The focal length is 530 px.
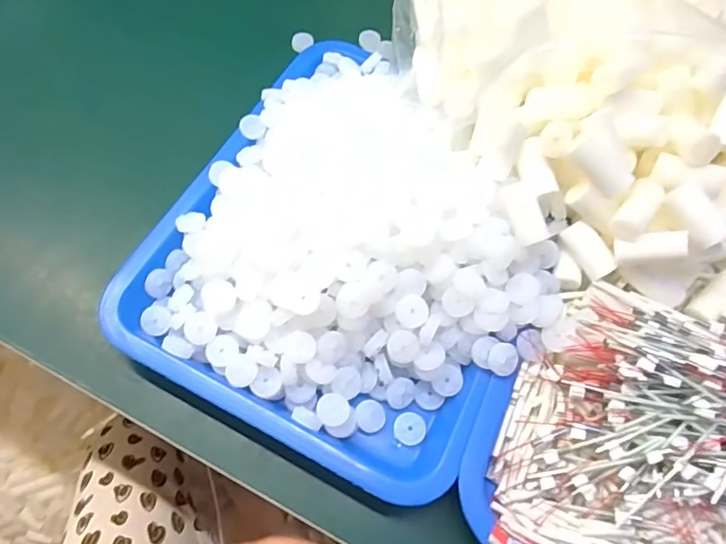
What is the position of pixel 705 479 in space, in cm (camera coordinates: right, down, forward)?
(19.8, 12.0, 31.4)

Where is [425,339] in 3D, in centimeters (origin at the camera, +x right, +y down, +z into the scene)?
(4.0, 4.4, 34.7)

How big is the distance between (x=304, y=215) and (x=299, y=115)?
10.2 cm

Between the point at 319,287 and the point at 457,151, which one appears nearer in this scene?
the point at 319,287

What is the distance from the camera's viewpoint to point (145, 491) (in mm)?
528

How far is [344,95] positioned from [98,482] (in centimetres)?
45.3

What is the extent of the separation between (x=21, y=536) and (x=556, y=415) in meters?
0.893

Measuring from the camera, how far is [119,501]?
51.4cm

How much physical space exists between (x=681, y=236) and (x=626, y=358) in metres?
0.083

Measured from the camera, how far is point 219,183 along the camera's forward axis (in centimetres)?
38.9

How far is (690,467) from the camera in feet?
1.048

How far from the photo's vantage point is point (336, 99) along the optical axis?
0.426m

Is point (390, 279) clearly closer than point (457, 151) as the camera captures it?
Yes

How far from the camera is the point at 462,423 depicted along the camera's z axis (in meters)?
0.341

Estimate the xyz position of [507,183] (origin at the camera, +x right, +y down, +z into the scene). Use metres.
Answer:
(0.096, -0.059, 0.358)

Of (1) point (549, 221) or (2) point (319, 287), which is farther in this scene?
(1) point (549, 221)

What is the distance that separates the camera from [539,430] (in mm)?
347

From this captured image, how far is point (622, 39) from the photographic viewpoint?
365 millimetres

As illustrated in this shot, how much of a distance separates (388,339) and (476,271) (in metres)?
0.073

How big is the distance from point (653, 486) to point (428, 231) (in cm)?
20.4

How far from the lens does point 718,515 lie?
1.063 feet
